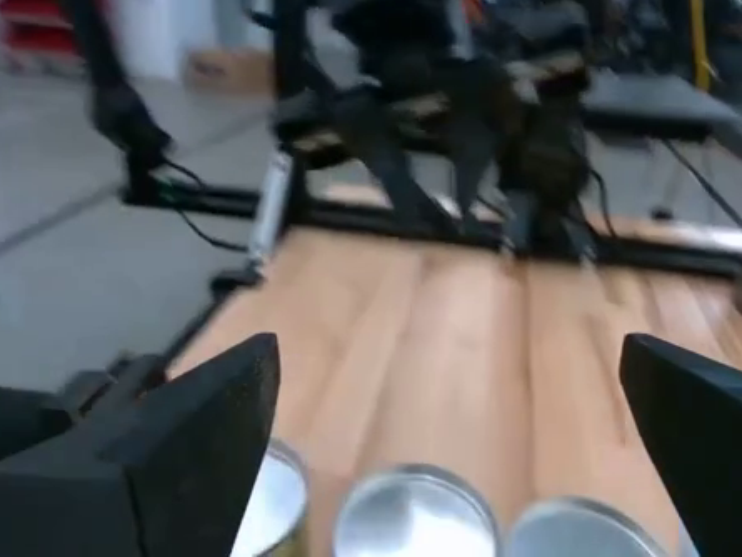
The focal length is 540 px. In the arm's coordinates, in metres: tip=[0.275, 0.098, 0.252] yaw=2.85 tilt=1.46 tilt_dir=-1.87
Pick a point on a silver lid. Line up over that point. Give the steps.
Silver lid: pixel (414, 514)
Where the gripper would land: below the image
Gap right in the image ≈ 0.000 m
Gap up in the image ≈ 0.062 m
Image right, in the arm's axes = (cos(yaw), sin(yaw)) = (cos(2.85), sin(2.85)) = (-0.958, 0.287)
Image up, in the arm's axes = (-sin(yaw), cos(yaw)) = (-0.287, -0.958)
Move = gap right × image right + gap up × image up = 0.000 × (-0.958, 0.287) + 0.062 × (-0.287, -0.958) = (-0.018, -0.059) m
Target = tip + move = (0.275, 0.098) + (-0.018, -0.059) = (0.257, 0.039) m
Length of the move = √((-0.018)² + (-0.059)²) = 0.062 m
Lined up before moving (within 0.02 m)? 0.062 ≥ 0.02, so no
